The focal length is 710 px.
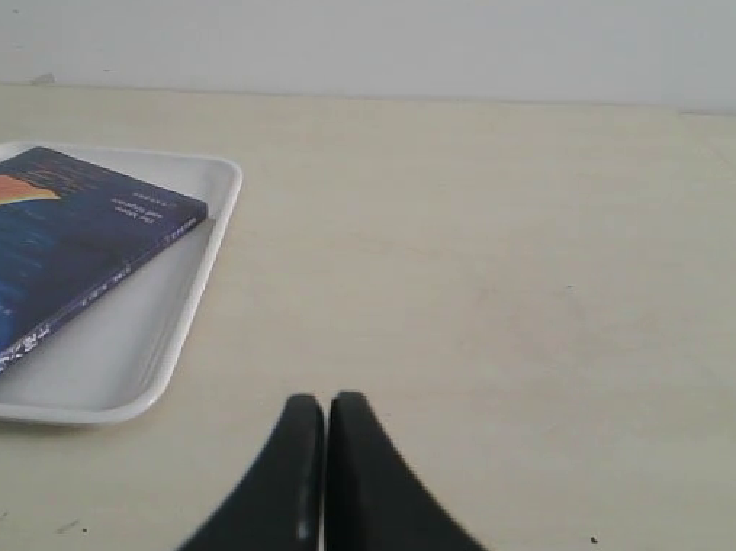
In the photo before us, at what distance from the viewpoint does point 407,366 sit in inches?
14.87

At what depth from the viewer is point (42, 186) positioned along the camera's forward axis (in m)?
0.460

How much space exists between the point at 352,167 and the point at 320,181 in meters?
0.035

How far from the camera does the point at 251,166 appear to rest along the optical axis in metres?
0.541

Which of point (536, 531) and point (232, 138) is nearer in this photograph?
point (536, 531)

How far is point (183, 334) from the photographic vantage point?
0.380 m

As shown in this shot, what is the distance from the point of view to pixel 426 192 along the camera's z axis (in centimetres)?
52.7

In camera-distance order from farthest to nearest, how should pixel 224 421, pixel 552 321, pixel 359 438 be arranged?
pixel 552 321 > pixel 224 421 > pixel 359 438

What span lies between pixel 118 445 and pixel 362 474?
262 millimetres

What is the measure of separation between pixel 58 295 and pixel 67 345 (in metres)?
0.027

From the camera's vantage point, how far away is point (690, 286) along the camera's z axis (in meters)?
0.457

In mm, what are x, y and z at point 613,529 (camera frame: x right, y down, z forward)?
(102, 106, 309)

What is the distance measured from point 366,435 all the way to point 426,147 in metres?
0.505

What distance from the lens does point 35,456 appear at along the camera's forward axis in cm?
31.3

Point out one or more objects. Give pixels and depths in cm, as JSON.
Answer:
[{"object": "tray", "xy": [170, 319], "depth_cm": 39.2}]

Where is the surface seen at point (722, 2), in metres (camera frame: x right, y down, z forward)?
(0.301, -0.233, 0.624)

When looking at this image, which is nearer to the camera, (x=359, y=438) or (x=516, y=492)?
(x=359, y=438)

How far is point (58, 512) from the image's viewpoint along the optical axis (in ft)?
0.959
